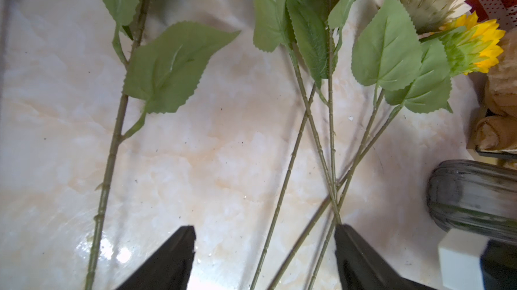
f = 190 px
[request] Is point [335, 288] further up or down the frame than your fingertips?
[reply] Down
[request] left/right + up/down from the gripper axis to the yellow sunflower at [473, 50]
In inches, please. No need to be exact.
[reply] Right by 10 in, then up by 2 in
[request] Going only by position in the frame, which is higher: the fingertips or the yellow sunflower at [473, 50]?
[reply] The yellow sunflower at [473, 50]
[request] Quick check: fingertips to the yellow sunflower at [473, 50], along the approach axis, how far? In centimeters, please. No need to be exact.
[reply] 19 cm
